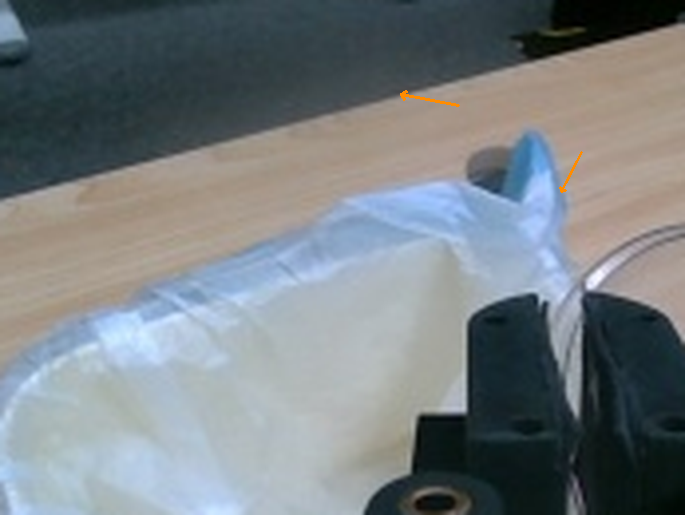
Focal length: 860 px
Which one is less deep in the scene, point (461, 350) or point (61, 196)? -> Point (461, 350).
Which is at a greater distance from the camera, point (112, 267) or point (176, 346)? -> Point (112, 267).
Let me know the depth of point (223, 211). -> 46.5 centimetres.
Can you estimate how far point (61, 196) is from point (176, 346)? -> 25.1 centimetres.
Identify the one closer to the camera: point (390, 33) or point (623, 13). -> Point (623, 13).
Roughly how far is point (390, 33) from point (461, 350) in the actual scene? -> 151.5 centimetres.
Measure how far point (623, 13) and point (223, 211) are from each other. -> 119.9 centimetres.
